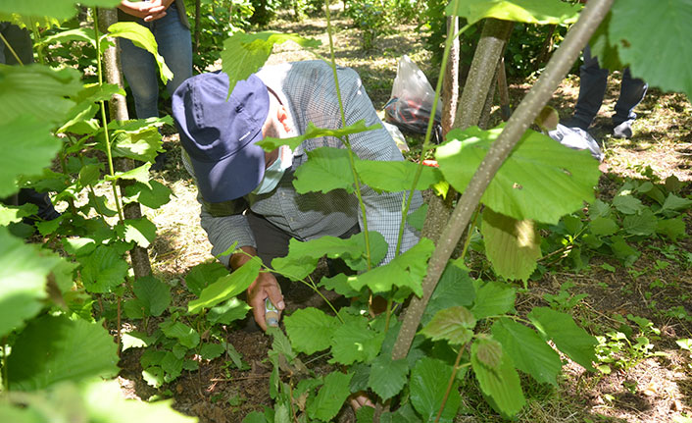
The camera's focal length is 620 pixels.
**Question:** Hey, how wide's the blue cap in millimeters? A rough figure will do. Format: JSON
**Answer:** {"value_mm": 155}

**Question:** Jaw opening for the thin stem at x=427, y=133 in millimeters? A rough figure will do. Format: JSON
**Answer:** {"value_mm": 6}

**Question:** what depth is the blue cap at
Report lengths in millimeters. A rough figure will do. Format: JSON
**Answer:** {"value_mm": 1130}

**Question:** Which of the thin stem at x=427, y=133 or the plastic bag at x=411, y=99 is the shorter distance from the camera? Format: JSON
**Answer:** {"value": "thin stem"}

